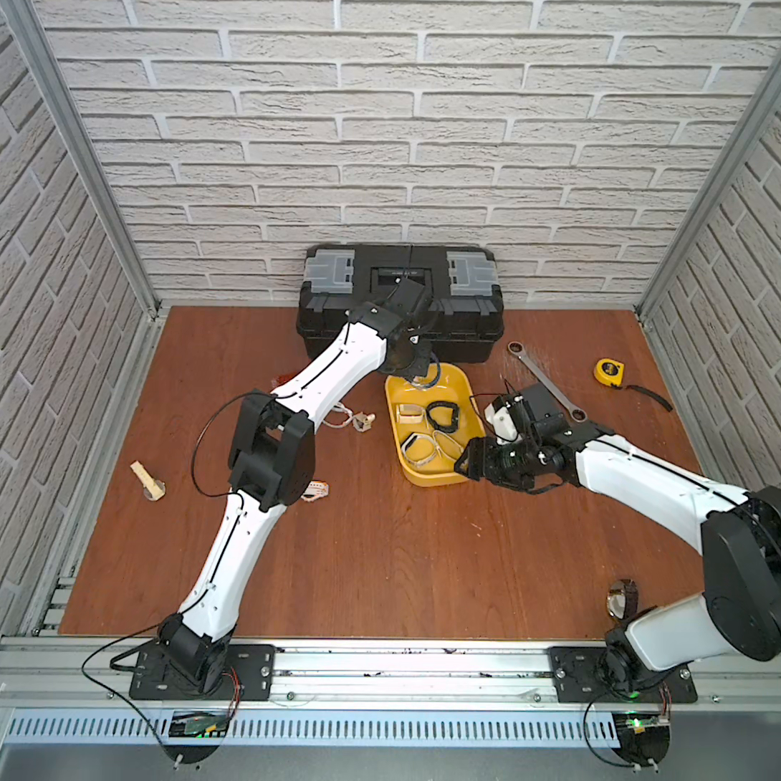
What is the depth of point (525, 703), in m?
0.737
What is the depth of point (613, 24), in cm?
80.8
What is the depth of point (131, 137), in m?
0.955
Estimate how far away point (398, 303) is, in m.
0.805
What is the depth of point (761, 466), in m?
0.905
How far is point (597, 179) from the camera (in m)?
1.025
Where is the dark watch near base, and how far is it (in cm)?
(623, 598), 77.7 cm
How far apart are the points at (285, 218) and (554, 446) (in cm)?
72.2
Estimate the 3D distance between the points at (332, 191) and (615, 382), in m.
0.704
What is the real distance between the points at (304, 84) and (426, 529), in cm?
78.7
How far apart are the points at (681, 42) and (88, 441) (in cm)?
126.0
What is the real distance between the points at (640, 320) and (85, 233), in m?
1.238
